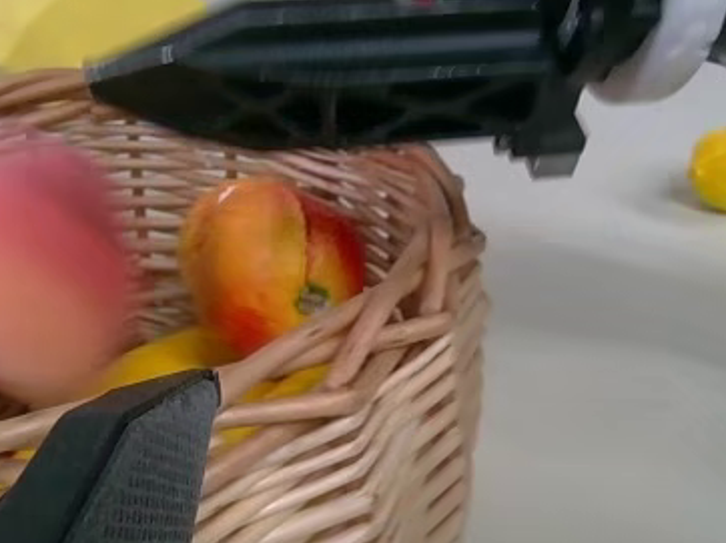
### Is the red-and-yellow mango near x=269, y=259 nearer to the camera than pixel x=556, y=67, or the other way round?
pixel x=556, y=67

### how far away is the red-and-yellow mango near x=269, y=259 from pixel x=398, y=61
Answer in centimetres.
It comes to 10.2 cm.

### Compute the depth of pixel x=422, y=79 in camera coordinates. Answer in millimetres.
129 mm or so.

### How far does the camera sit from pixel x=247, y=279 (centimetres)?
It's roughly 22.0 cm from the lens.

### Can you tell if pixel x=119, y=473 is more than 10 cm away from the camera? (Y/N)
N

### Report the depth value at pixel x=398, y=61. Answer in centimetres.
I'd say 12.8 cm.

